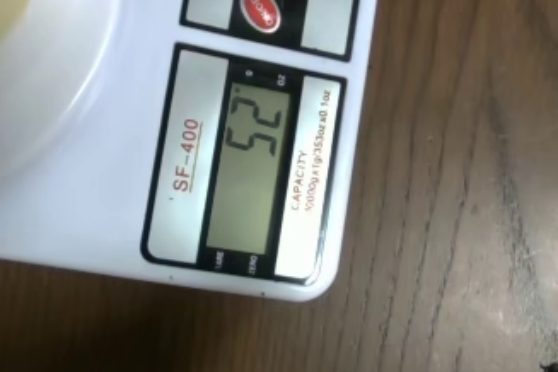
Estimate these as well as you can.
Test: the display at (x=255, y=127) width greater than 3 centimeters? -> No.
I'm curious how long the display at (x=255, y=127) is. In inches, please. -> 2.0 inches.
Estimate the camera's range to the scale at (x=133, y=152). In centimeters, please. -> 16.7 centimeters.
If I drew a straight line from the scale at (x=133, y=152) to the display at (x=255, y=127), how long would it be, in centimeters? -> 3.8 centimeters.
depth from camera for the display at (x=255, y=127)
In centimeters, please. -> 17.5 centimeters.
